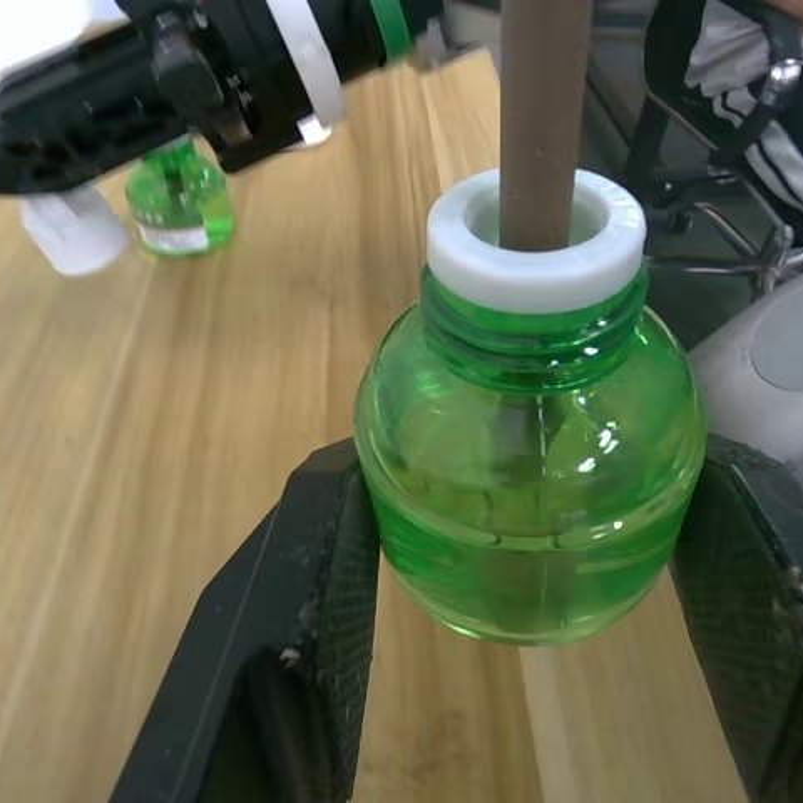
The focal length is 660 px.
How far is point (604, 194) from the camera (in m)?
0.067
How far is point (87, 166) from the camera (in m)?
0.189
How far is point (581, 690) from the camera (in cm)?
18.7
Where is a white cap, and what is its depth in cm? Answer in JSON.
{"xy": [74, 226], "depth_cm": 20.4}
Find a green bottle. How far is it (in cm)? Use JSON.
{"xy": [531, 427], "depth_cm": 6.9}
